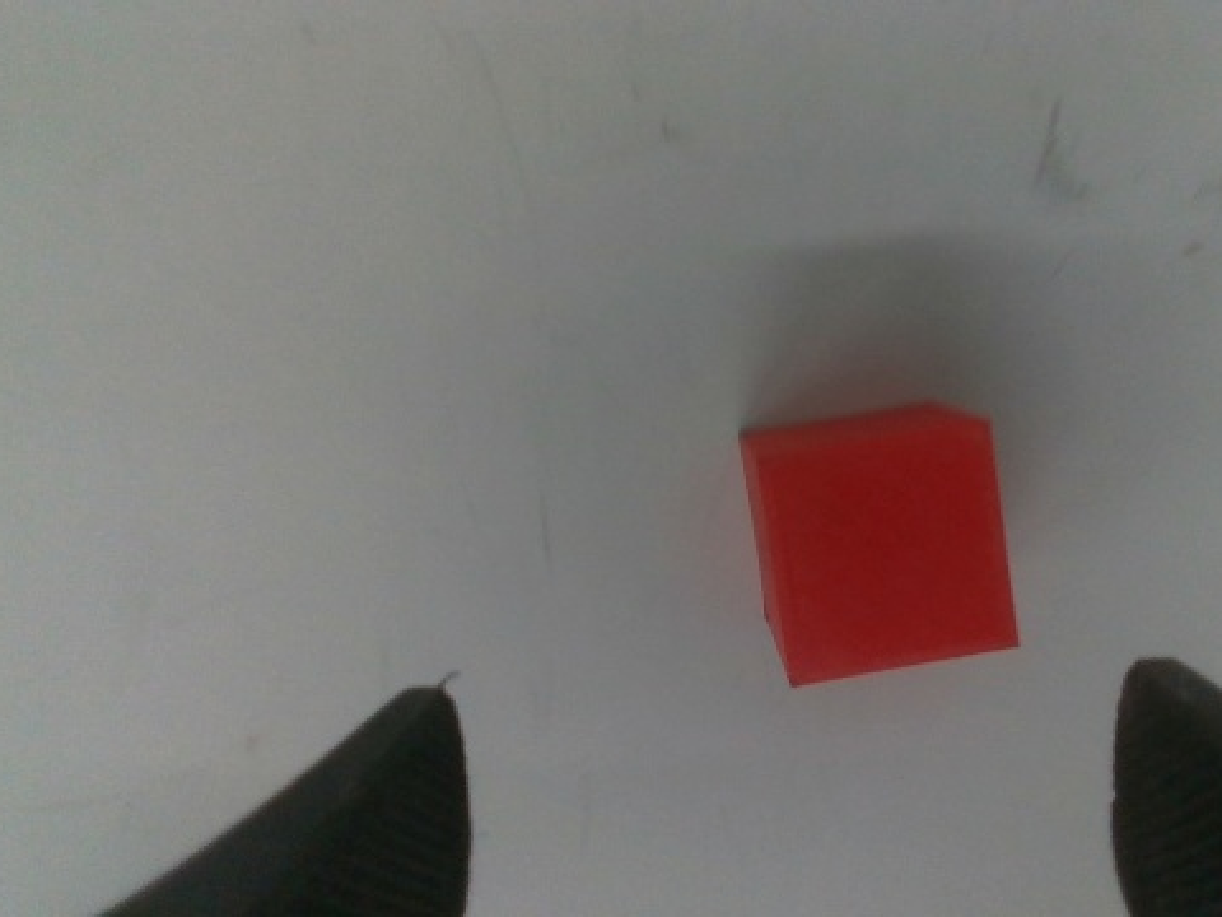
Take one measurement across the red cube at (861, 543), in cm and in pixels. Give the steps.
True size ≈ 5.0 cm
Opposite edges: (759, 559), (1003, 523)
Apparent size = √((1003 − 759)² + (559 − 523)²) = 247 px
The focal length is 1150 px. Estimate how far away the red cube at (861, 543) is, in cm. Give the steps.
Depth = focal length × true size ÷ apparent size = 1150 × 5.0 ÷ 247 = 23.3 cm
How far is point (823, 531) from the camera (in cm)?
23.0
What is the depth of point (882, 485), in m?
0.231
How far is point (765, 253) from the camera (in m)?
0.269
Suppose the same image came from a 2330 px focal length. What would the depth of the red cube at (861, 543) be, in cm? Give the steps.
Depth = focal length × true size ÷ apparent size = 2330 × 5.0 ÷ 247 = 47.2 cm
